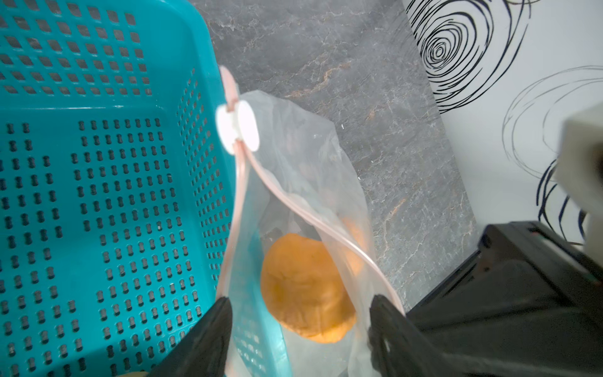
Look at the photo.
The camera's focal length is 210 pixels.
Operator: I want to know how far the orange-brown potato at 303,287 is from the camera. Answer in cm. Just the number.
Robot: 12.5
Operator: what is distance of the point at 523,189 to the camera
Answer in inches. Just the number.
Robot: 18.9
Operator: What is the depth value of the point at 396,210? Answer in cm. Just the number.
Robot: 39.8
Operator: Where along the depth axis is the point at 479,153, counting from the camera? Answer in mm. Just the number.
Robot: 537
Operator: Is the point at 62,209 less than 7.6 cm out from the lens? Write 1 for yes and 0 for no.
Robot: 0
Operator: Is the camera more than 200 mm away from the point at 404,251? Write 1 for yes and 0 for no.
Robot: 1
